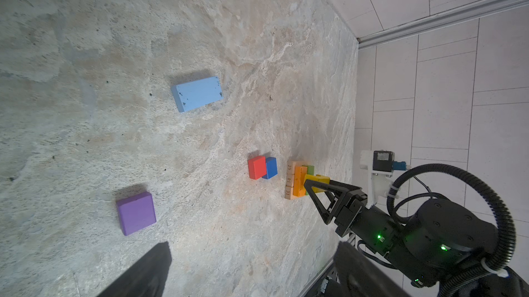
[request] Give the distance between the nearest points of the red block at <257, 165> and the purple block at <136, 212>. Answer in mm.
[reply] 150
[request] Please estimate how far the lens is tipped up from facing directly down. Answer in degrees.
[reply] 49
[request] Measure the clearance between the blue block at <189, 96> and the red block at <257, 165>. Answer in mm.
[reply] 106
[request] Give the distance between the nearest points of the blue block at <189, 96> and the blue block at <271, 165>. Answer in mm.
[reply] 134
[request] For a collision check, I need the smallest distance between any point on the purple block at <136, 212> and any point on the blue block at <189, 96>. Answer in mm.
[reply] 88
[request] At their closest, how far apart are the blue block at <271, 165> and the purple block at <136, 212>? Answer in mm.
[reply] 184
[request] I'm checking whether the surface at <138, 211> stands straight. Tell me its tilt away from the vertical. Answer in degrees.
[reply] 88
